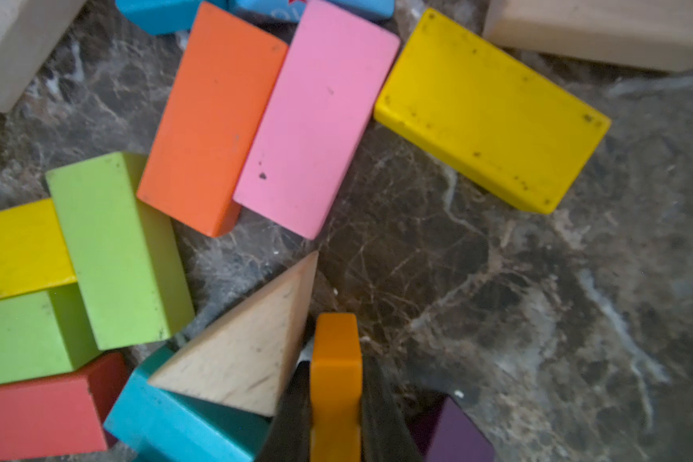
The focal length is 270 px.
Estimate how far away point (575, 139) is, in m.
0.075
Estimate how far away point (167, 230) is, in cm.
9.9
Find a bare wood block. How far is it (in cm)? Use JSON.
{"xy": [639, 23], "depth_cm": 7.0}
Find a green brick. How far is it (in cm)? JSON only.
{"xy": [118, 234], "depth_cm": 9.0}
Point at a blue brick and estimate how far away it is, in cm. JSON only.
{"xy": [174, 427], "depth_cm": 9.7}
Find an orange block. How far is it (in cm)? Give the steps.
Position in the image: (232, 55)
Edges: (166, 105), (254, 134)
Apparent size = √((254 − 166)² + (134 − 105)²) = 93 px
True size ≈ 2.9 cm
Depth = focal length × true size / apparent size = 270 × 2.9 / 93 = 8.4 cm
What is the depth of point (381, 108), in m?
0.079
